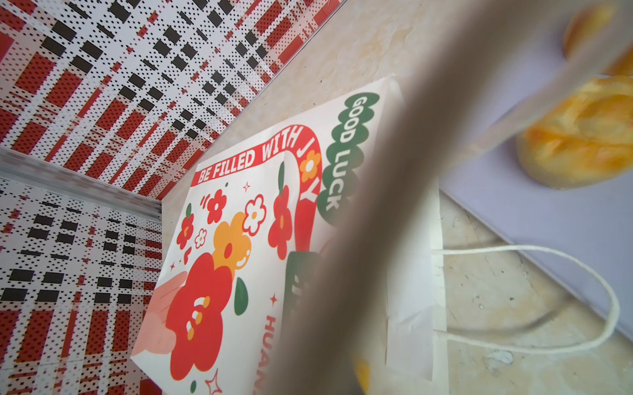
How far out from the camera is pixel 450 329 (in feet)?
0.63

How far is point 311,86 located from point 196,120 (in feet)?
1.00

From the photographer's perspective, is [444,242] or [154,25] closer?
[444,242]

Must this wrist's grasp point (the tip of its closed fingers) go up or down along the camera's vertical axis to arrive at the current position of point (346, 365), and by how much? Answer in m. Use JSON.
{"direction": "down", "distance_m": 0.054}

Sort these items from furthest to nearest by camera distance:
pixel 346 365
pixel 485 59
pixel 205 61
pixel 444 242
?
pixel 205 61, pixel 485 59, pixel 444 242, pixel 346 365

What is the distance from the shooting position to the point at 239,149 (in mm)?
262

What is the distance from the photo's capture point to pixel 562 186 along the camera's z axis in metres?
0.17

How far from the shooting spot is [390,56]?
34.3cm

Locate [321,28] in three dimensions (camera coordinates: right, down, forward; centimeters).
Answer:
(0.0, -34.4, 48.9)

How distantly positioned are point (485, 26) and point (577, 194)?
22.1 centimetres

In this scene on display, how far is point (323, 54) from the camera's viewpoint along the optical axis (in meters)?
0.44

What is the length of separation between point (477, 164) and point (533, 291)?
11.2 centimetres

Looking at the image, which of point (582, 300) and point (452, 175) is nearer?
point (582, 300)

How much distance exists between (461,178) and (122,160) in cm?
66.5

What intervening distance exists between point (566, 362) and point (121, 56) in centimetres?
68.5

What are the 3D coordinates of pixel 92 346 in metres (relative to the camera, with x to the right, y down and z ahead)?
(-0.370, 0.227, 0.358)

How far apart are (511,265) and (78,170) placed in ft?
2.46

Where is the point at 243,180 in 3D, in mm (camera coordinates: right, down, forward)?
(-80, -14, 229)

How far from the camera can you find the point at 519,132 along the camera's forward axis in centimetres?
18.9

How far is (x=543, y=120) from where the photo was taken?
0.17 meters

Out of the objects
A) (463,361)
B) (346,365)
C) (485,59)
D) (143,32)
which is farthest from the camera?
(143,32)

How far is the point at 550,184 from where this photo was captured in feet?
0.58

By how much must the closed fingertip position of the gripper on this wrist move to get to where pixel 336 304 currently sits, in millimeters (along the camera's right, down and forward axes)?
(11, 20, 60)

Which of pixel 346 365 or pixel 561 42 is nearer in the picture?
pixel 346 365

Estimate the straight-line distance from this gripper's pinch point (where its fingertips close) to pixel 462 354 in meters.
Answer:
0.16

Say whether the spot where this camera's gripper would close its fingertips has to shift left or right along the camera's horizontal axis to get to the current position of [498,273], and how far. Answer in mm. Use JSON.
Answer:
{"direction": "right", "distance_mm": 149}

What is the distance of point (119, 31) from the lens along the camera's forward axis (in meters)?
0.39
